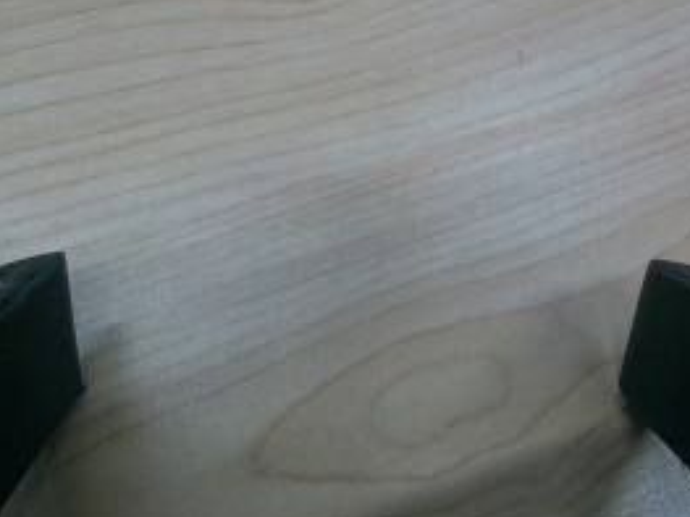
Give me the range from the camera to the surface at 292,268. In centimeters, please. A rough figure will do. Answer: That's 10 cm.
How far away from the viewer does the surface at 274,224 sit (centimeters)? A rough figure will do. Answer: Estimated at 11 cm.
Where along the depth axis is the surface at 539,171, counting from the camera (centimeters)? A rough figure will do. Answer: About 12 cm.
